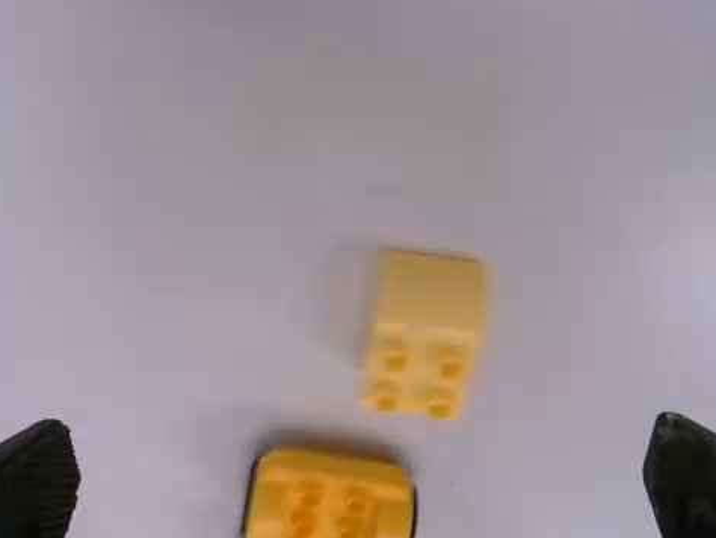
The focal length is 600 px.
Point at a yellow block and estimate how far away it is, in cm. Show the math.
Location: (428, 331)
Edges: (413, 414), (437, 254)
Apparent size = sqrt((437 - 413)^2 + (414 - 254)^2) = 162 px
True size: about 4.9 cm
Depth = focal length * true size / apparent size = 600 * 4.9 / 162 = 18.1 cm
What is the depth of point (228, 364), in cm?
19.9
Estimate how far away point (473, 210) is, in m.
0.171
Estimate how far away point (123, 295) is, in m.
0.187
